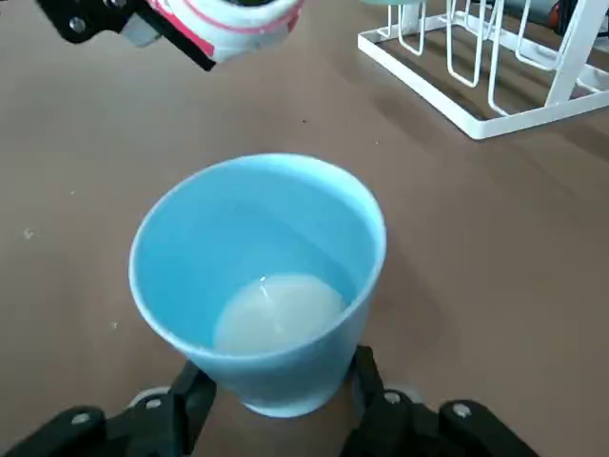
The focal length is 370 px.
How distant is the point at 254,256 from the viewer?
0.157m

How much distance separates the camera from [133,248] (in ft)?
0.351

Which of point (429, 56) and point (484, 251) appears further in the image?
point (429, 56)

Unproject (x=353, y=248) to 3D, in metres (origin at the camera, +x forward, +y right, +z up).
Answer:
(0.131, 0.017, -0.007)

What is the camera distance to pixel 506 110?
11.69 inches

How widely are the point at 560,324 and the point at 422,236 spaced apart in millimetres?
78

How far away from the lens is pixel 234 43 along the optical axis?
0.172 metres

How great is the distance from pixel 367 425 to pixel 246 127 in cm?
28.3

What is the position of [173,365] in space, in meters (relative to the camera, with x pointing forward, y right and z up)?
(0.173, -0.062, -0.064)

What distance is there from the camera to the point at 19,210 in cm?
27.4

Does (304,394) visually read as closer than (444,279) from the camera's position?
Yes

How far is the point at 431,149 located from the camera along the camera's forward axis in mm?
274

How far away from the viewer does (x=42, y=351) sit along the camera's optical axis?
0.186m

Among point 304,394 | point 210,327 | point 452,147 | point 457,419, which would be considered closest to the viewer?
point 457,419

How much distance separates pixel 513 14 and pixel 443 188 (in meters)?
0.363

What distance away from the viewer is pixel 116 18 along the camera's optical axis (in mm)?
185

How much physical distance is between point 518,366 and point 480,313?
27 mm
